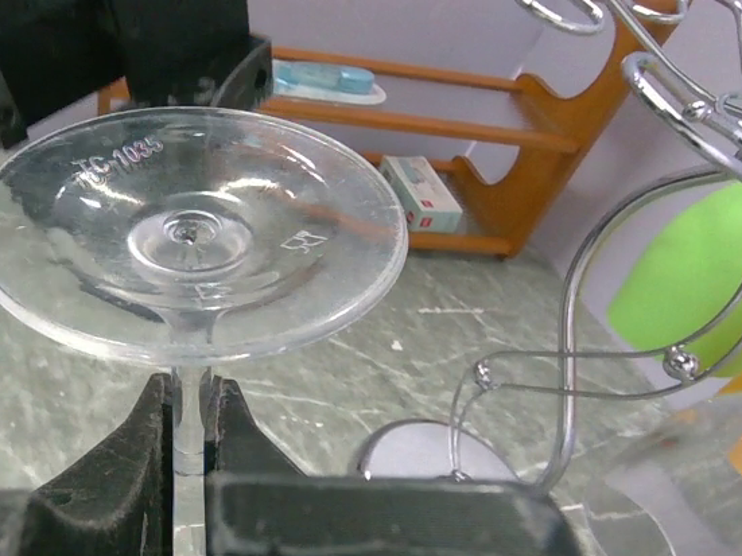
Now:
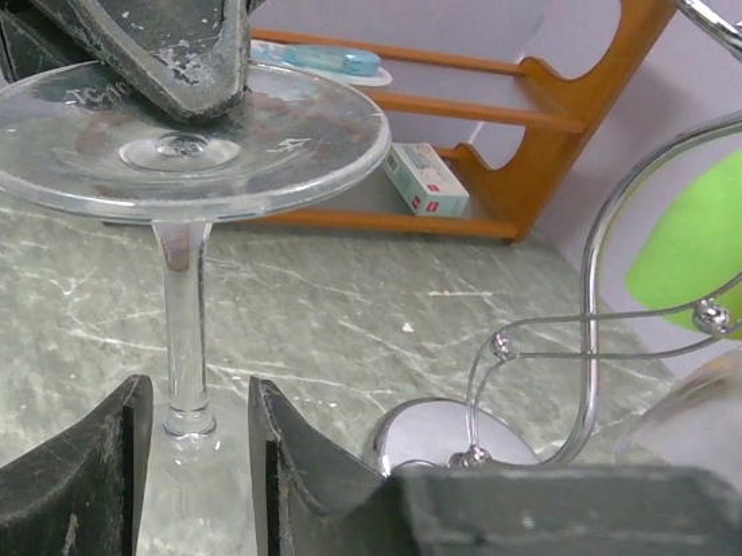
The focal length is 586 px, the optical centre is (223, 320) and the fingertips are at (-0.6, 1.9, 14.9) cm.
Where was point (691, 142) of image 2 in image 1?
[663, 190]
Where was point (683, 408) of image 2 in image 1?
[650, 454]
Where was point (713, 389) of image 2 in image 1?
[679, 437]
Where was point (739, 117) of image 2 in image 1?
[708, 170]
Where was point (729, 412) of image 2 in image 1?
[697, 459]
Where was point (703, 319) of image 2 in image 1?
[673, 366]
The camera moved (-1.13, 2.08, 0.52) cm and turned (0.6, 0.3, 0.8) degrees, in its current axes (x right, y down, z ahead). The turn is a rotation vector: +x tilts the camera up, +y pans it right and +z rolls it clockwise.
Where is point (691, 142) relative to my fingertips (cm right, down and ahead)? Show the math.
Same point in image 1: (663, 190)
Lens distortion: small
Without the rotation = (663, 190) rotated by (-0.6, -0.3, -0.8) degrees = (655, 191)
Disparity in y = 191 - 142 = 49 px
Pixels from centre = 191 - 320 = -129 px
Depth = (focal length × move down - pixels from centre × move ahead) / disparity = (586 × 2.08 - (-129) × 0.52) / 49 = (1218.88 - (-67.08)) / 49 = 1285.96 / 49 = 26.2 cm
Right of the camera ≈ 21.2 cm
Down from the camera ≈ -8.1 cm
From the fingertips = (right, down, depth) - fingertips = (21.2, -8.1, 26.2) - (-0.6, 1.9, 14.9) = (21.8, -10.0, 11.3) cm
Would the fingertips close on that exact spot? no
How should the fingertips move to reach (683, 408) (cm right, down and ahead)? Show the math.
Same point in image 1: (650, 454)
Lens distortion: small
Without the rotation = (650, 454) rotated by (-0.6, -0.3, -0.8) degrees = (648, 454)
Disparity in y = 454 - 408 = 46 px
Pixels from centre = 454 - 320 = 134 px
Depth = (focal length × move down - pixels from centre × move ahead) / disparity = (586 × 2.08 - 134 × 0.52) / 46 = (1218.88 - 69.68) / 46 = 1149.2 / 46 = 25.0 cm
Right of the camera ≈ 19.9 cm
Down from the camera ≈ 3.8 cm
From the fingertips = (right, down, depth) - fingertips = (19.9, 3.8, 25.0) - (-0.6, 1.9, 14.9) = (20.5, 1.9, 10.1) cm
Would the fingertips close on that exact spot? no
